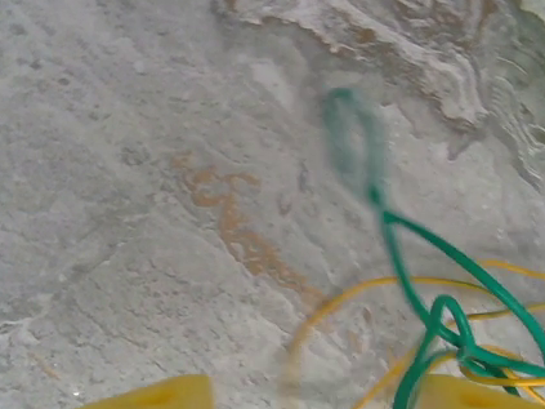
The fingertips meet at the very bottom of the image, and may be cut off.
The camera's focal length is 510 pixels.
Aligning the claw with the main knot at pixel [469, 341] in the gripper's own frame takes 6 centimetres to the right and 5 centimetres down.
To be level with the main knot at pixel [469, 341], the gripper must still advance 8 centimetres.
